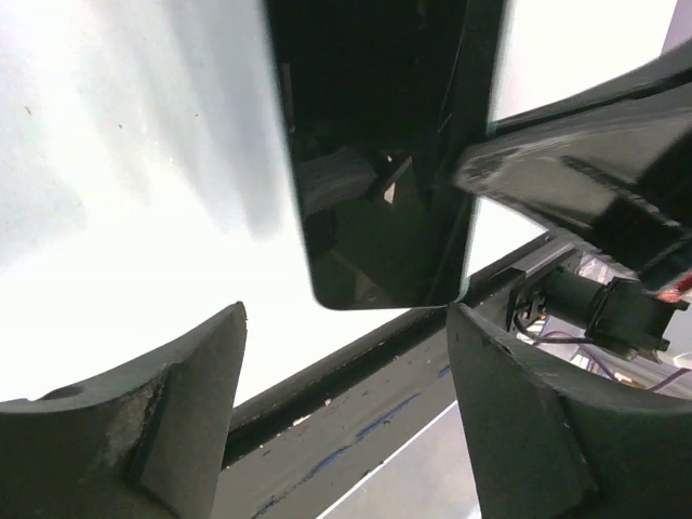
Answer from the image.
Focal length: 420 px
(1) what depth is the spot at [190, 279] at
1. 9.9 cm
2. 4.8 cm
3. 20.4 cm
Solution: 3. 20.4 cm
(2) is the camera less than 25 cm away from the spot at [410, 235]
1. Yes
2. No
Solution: 1. Yes
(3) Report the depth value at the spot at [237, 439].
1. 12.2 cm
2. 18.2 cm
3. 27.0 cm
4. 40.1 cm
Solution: 3. 27.0 cm
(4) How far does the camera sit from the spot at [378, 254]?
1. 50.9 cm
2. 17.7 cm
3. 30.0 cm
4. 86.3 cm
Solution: 2. 17.7 cm
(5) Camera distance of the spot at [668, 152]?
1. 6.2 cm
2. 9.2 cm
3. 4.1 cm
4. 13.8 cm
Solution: 4. 13.8 cm
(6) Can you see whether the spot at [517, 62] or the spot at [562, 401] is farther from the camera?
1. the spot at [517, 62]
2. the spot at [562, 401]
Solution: 1. the spot at [517, 62]
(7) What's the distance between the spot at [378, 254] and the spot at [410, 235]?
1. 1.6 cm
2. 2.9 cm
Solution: 1. 1.6 cm
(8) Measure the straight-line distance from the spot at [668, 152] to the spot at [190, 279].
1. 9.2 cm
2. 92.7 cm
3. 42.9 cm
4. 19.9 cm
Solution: 4. 19.9 cm
